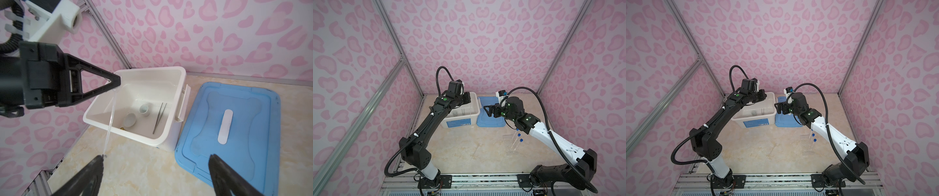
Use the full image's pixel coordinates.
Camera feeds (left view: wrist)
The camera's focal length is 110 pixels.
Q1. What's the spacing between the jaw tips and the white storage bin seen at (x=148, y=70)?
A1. 33.8cm

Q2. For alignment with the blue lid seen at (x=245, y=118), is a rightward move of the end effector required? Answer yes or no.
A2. yes

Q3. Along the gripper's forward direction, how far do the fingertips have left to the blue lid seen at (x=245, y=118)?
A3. 21.2cm

